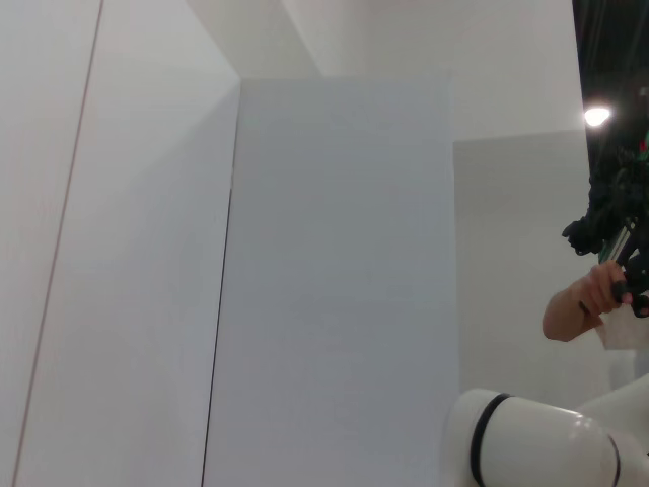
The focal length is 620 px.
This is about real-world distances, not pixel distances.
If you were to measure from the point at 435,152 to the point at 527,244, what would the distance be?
37.75 inches

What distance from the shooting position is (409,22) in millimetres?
2353

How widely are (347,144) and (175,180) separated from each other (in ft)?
1.097

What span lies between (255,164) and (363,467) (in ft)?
1.830

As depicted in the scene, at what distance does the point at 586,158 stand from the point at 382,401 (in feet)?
4.514

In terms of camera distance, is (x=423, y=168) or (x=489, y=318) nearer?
(x=423, y=168)

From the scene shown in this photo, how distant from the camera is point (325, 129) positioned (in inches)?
44.98

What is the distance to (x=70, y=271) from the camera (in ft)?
2.312

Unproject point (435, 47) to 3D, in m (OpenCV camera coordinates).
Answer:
(0.432, -0.734, 2.284)

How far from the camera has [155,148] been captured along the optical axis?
89.7 cm

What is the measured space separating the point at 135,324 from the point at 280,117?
20.50 inches

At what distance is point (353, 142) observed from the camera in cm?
112.3

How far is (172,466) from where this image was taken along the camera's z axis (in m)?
0.880

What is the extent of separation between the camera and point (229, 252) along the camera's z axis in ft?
3.571

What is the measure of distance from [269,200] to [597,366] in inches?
45.21

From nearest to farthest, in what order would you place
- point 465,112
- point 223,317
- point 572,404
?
point 223,317
point 572,404
point 465,112

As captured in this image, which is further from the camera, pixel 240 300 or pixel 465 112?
pixel 465 112

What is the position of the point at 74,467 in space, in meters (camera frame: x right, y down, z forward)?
(-0.268, 0.243, 0.687)

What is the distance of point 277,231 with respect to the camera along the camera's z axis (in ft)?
3.564

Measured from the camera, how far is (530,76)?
2.135 m

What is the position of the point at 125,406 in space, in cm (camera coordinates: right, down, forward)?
(-24.3, 20.2, 78.5)

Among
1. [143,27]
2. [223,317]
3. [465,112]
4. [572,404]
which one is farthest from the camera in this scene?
[465,112]

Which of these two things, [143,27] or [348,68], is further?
[348,68]
